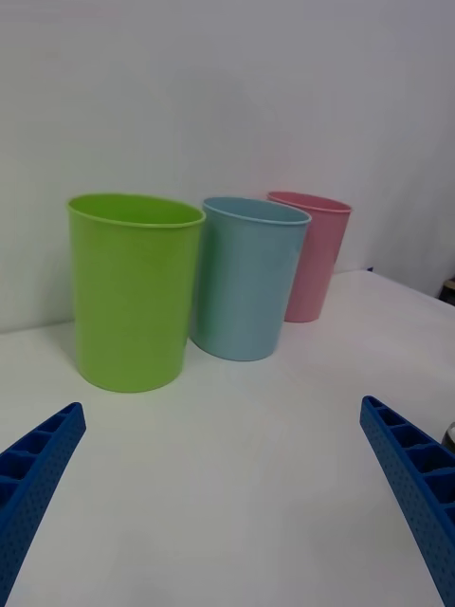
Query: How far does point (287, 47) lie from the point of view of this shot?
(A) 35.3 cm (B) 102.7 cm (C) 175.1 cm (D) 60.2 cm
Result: D
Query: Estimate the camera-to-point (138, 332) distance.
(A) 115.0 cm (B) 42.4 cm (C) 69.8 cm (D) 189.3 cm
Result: B
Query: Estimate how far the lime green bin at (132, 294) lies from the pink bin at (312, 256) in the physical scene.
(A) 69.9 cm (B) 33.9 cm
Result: B
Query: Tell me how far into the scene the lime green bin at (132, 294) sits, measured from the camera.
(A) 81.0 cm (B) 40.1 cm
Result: B
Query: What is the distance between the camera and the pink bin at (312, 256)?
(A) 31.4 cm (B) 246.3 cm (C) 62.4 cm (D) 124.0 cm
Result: C
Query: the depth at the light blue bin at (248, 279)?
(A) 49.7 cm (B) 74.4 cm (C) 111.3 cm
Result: A
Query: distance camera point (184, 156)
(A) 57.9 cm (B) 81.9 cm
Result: A
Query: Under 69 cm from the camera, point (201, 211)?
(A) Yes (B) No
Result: A
